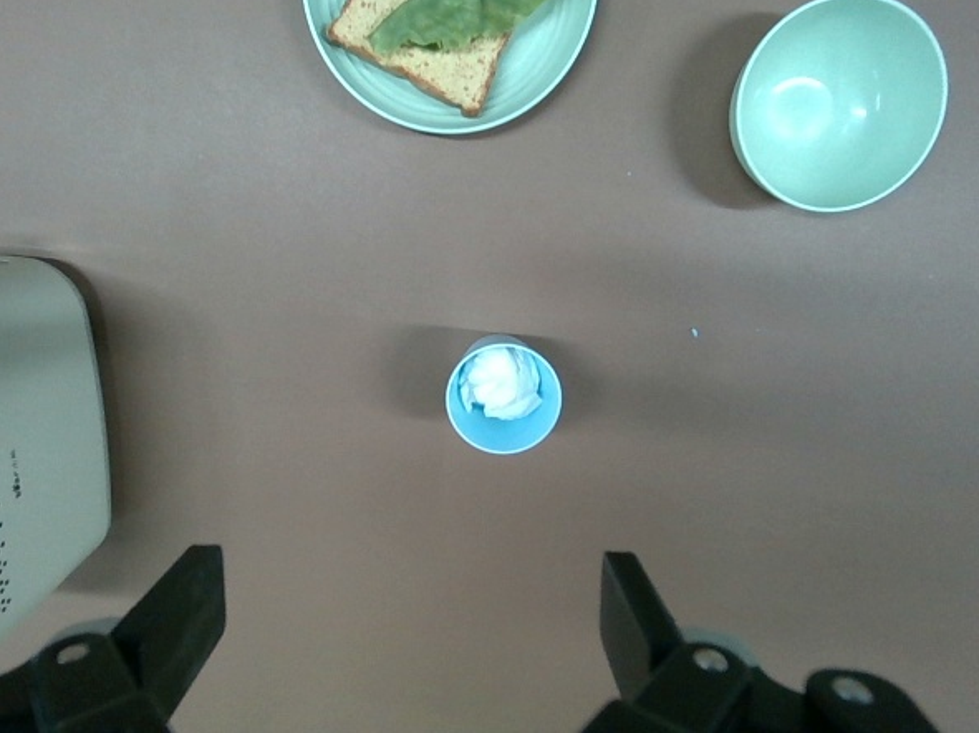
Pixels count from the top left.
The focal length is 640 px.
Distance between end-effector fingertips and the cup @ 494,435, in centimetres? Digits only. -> 29.0
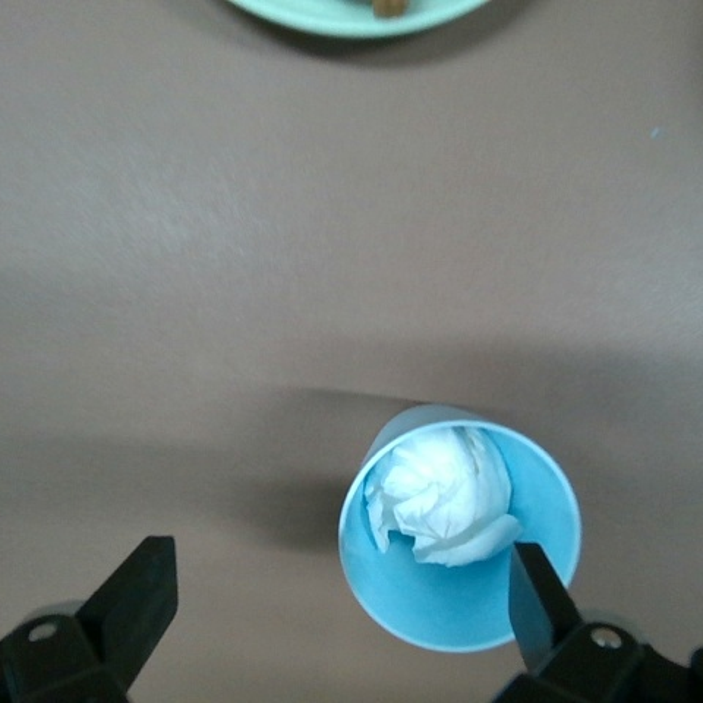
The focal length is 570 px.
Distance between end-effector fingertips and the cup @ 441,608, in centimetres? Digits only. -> 5.4
